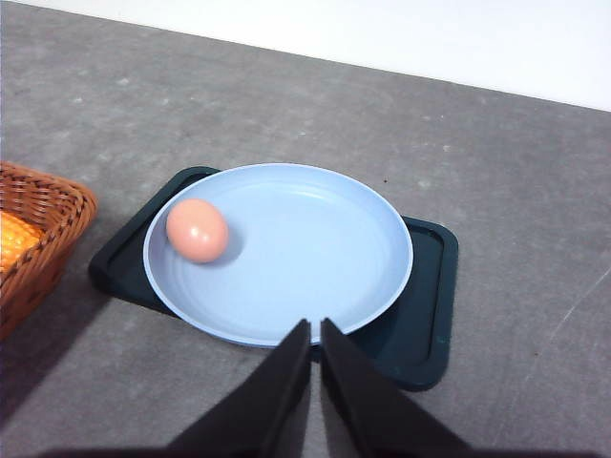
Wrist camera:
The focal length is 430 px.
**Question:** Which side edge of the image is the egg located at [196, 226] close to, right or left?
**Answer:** Left.

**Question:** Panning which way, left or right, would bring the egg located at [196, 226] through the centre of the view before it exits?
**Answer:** Left.

